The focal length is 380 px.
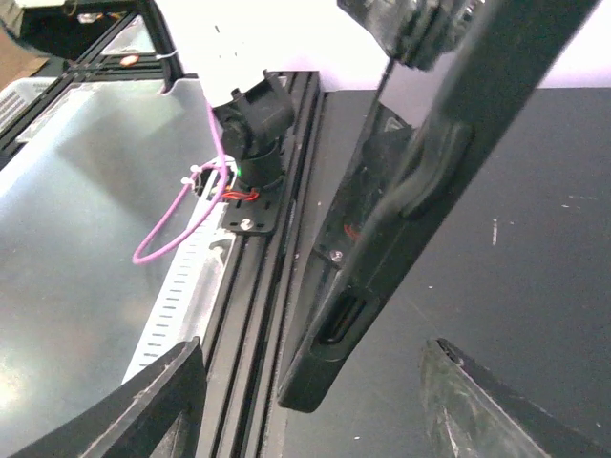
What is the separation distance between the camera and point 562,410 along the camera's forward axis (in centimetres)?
32.1

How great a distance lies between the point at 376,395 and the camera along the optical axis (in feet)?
1.131

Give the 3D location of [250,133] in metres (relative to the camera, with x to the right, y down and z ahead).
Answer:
(-0.058, -0.110, 0.424)

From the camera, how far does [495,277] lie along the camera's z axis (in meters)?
0.409

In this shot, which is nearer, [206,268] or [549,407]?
[549,407]

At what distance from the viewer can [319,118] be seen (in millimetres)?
635

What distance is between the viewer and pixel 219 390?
1.186 ft

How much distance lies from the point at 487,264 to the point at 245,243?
288 millimetres

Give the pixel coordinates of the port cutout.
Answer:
(344, 320)

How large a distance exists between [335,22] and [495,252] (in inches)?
19.02

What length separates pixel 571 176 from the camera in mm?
493

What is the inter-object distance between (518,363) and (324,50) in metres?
0.603

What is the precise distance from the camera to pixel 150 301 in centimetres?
43.4

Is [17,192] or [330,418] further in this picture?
[17,192]

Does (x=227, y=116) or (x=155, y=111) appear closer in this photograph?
(x=227, y=116)

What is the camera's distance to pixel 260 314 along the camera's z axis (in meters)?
0.409

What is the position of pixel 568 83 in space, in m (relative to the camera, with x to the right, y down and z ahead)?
(0.488, -0.268, 0.675)

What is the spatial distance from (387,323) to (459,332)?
7.2cm
